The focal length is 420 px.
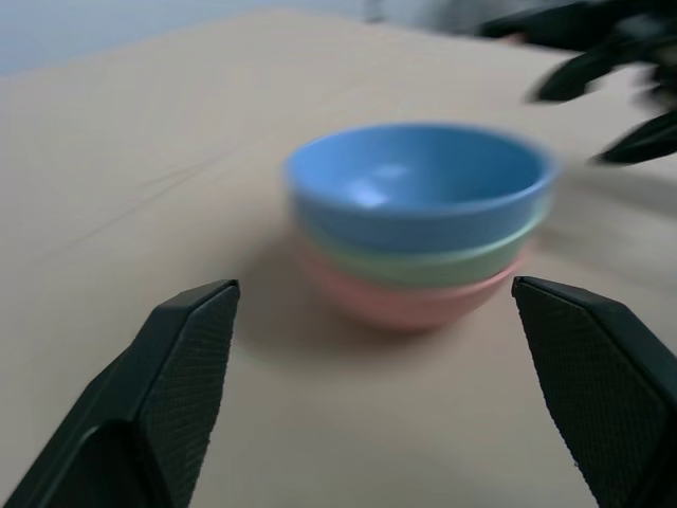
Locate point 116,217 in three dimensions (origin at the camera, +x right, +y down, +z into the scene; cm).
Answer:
(-17.8, -3.1, 33.3)

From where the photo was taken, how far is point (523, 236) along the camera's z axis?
20.1 cm

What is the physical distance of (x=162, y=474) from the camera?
0.198 ft

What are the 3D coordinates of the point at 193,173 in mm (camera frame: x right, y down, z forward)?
(-134, -76, 384)

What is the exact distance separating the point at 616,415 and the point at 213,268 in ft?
0.837

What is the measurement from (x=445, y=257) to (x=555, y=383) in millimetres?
105

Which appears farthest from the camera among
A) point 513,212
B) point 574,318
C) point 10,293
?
point 10,293

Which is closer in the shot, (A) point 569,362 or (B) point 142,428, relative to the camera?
(B) point 142,428

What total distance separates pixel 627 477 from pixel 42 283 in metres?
0.323

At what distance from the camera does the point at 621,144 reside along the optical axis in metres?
0.280

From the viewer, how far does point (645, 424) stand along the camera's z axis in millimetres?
60

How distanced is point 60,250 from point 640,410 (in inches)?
13.65

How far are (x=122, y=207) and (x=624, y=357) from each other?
14.22 inches

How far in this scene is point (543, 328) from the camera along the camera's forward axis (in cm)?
8.9

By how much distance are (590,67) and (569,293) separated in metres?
0.283

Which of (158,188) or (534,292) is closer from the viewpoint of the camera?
(534,292)

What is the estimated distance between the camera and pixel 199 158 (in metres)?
0.405

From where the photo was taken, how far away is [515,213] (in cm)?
18.8

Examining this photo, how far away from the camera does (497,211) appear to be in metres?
0.181

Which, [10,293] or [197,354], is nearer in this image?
[197,354]

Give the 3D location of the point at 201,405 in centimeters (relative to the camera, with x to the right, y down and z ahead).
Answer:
(-2.5, 2.7, 7.4)

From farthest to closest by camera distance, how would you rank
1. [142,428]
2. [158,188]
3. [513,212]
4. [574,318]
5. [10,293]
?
[158,188]
[10,293]
[513,212]
[574,318]
[142,428]

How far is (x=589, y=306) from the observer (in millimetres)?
75
